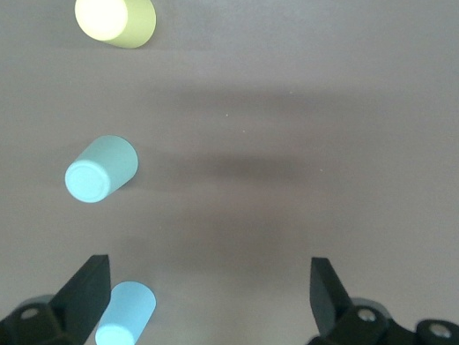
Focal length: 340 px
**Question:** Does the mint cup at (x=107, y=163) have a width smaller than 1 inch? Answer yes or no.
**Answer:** no

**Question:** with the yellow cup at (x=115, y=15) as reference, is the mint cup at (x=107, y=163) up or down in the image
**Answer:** down

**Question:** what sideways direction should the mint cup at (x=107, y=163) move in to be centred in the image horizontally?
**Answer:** right

